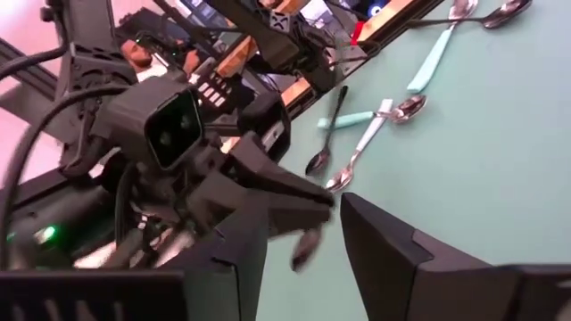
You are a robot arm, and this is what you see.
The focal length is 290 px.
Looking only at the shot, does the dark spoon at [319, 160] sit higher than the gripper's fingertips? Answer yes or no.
Yes.
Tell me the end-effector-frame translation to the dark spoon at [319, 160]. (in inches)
The gripper should go 1.7in to the right, 4.0in down and 12.7in forward.
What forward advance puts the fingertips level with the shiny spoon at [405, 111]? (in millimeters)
It's 283mm.
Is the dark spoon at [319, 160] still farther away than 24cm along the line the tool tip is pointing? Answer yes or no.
Yes
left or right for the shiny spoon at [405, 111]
Right, that's it.
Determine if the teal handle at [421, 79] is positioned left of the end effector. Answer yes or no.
No
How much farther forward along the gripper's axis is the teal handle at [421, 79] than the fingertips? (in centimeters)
Around 30.7cm to go.
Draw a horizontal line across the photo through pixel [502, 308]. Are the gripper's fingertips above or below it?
The gripper's fingertips appear above pixel [502, 308] in the photo.
